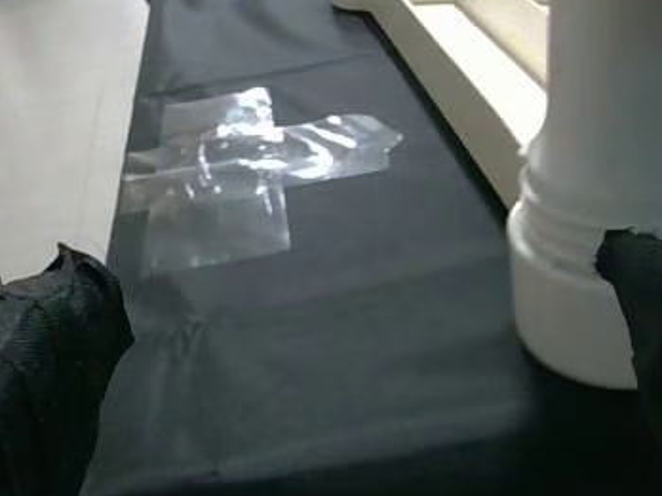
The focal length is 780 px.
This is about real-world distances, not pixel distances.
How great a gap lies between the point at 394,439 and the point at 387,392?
0.017 metres

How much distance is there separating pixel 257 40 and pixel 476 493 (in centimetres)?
35.3

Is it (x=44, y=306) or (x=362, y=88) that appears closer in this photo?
(x=44, y=306)

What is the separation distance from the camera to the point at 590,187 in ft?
0.606

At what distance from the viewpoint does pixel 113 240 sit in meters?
0.317

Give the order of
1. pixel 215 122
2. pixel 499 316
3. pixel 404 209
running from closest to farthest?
pixel 499 316 → pixel 404 209 → pixel 215 122

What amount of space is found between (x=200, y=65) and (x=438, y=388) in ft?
1.007

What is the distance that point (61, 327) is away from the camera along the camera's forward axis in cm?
8.3

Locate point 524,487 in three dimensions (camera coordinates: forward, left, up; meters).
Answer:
(0.210, -0.051, -0.064)

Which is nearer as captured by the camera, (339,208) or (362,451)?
(362,451)

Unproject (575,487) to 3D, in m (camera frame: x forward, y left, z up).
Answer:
(0.211, -0.065, -0.064)

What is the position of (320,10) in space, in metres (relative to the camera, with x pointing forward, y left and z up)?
(0.519, 0.007, 0.159)

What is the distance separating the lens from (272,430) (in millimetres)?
220

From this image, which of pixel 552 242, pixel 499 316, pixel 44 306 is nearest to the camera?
pixel 44 306

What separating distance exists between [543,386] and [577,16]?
0.103m

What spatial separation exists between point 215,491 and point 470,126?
7.62 inches

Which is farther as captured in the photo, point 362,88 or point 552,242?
point 362,88

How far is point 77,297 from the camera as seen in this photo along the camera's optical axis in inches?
3.47

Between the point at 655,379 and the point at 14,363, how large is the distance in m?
0.070

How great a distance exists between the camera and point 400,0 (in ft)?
1.395

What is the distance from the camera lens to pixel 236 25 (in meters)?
0.520

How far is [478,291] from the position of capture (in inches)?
10.14

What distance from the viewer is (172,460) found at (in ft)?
0.706
